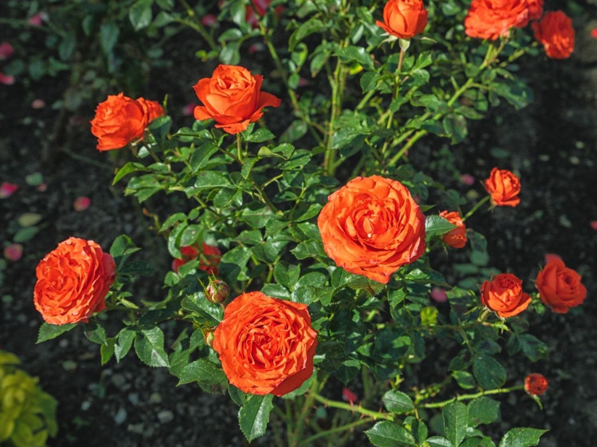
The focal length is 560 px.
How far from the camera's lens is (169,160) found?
1.16 meters

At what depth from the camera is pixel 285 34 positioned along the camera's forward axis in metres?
2.89

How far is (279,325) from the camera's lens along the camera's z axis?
2.51 ft

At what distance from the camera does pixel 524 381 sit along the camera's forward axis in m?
2.08

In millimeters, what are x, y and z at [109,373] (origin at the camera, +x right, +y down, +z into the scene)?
(-676, 537, 1995)

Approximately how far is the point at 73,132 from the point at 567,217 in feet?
7.44

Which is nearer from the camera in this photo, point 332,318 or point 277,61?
point 332,318

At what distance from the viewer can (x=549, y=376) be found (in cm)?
209

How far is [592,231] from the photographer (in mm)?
2492

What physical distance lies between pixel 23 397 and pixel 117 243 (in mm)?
750

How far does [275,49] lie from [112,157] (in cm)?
109

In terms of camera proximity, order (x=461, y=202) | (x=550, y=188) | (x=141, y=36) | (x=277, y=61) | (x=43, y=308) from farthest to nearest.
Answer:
(x=550, y=188), (x=141, y=36), (x=277, y=61), (x=461, y=202), (x=43, y=308)

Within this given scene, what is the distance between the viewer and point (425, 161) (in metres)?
2.62

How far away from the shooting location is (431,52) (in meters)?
1.32

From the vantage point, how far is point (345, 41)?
1498 millimetres

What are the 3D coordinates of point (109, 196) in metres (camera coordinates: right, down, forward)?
(-0.83, -0.12, 2.44)

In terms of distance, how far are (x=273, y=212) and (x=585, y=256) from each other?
1.82 m

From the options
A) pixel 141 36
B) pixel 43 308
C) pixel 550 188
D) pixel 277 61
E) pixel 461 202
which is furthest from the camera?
pixel 550 188

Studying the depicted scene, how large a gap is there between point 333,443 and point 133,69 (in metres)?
1.66

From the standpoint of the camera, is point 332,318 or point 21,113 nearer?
point 332,318

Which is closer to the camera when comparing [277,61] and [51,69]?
[277,61]

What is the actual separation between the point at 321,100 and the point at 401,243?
5.62 ft

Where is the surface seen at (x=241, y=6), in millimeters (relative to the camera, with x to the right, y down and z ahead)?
(-167, -636, 1638)
